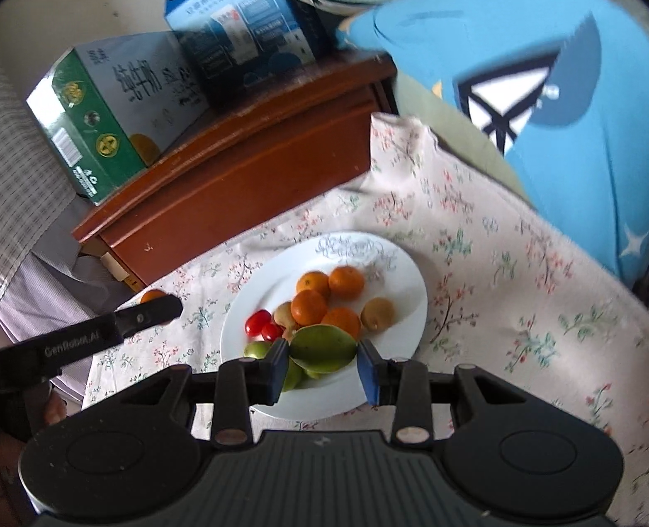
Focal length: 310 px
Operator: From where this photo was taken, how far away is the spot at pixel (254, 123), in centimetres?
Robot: Roughly 31.6 centimetres.
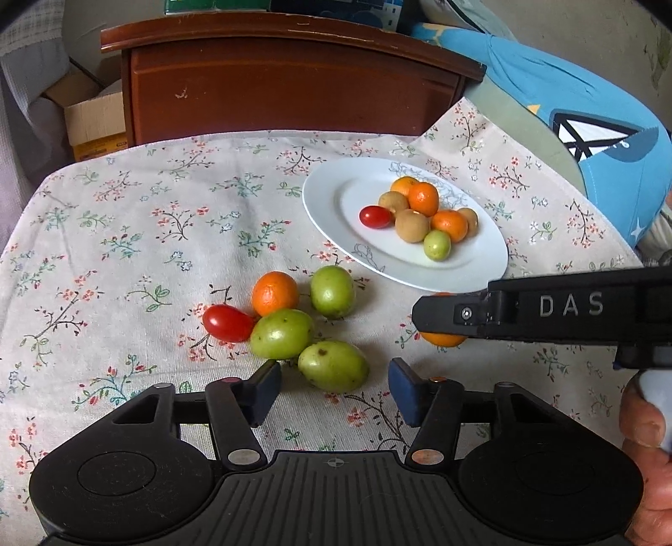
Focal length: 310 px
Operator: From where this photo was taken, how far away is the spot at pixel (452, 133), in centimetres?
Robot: Roughly 38.3 centimetres.
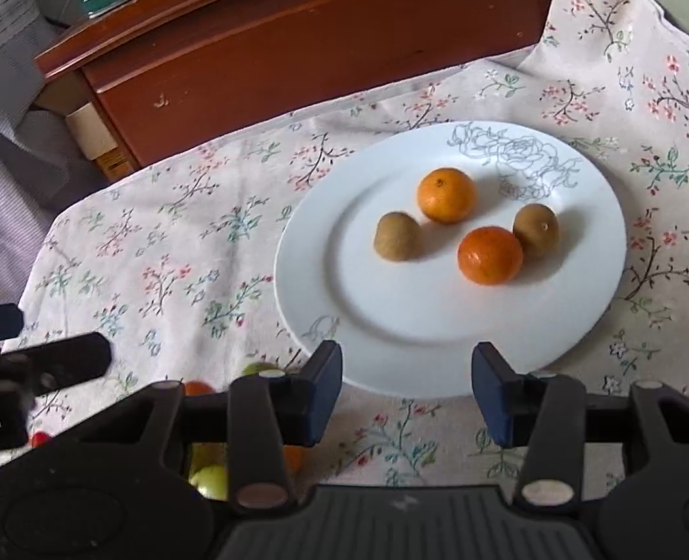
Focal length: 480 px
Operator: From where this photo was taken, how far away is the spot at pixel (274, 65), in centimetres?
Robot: Roughly 37.6 centimetres.
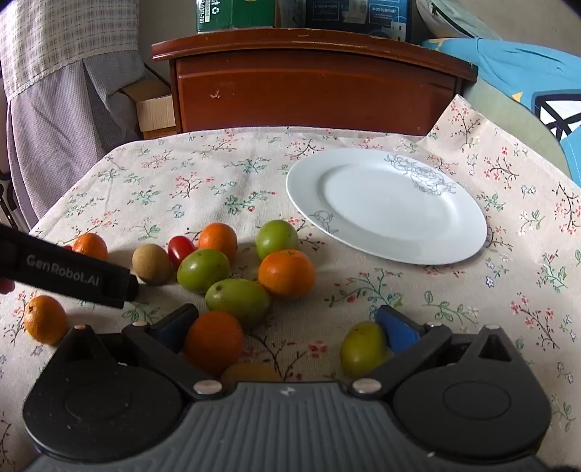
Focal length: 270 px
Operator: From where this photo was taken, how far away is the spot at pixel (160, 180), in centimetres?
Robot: Roughly 29.3 centimetres.
